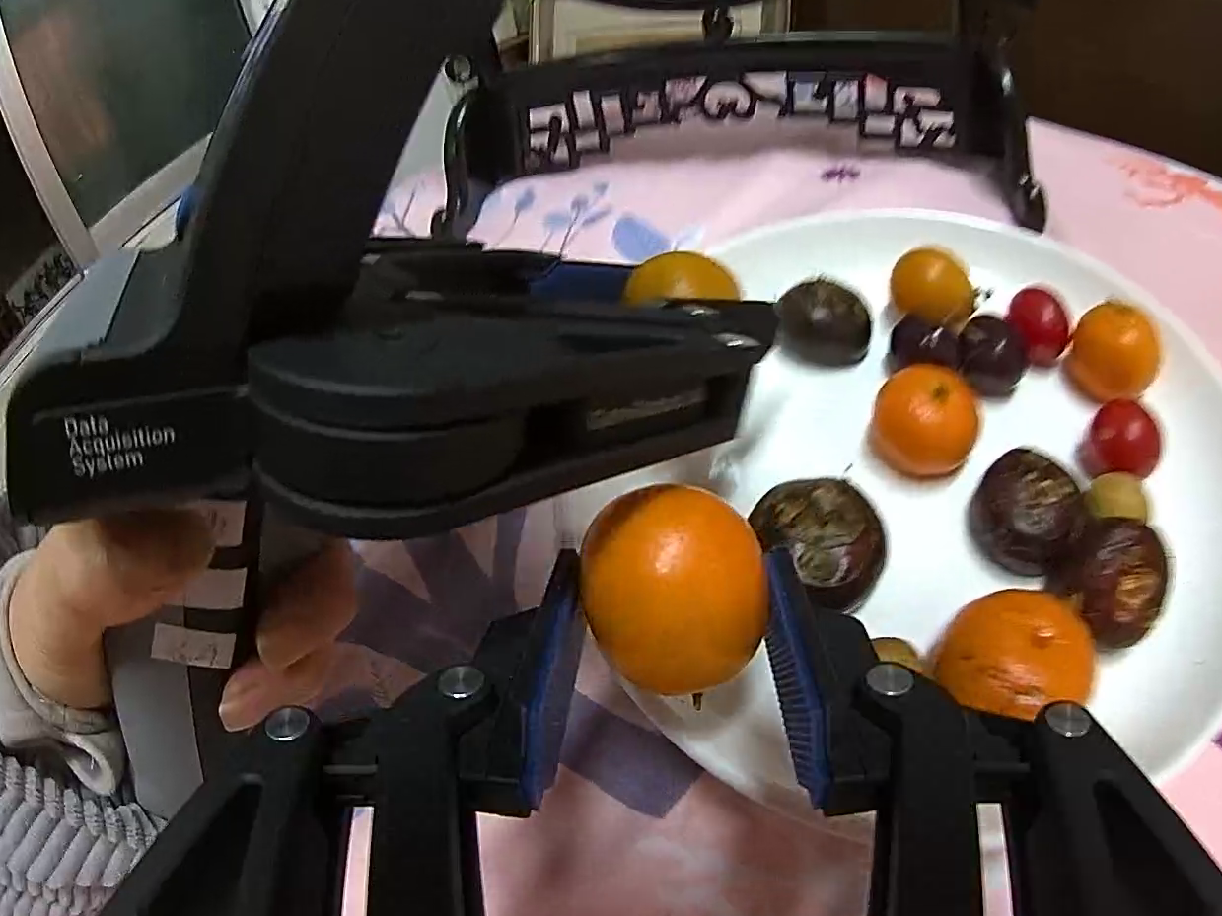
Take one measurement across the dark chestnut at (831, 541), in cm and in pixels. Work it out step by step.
Physical size ≈ 3.9 cm
Opposite edges: (780, 484), (871, 586)
Size in the image = sqrt((871 - 780)^2 + (586 - 484)^2) = 137 px
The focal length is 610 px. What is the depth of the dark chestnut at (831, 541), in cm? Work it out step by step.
Distance from the camera = focal length * physical size / size in the image = 610 * 3.9 / 137 = 17.4 cm
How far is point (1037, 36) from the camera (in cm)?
71.1
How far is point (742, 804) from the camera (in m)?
0.140
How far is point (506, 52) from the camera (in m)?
1.241
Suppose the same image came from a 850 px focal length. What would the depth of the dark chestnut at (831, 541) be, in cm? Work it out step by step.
Distance from the camera = focal length * physical size / size in the image = 850 * 3.9 / 137 = 24.2 cm
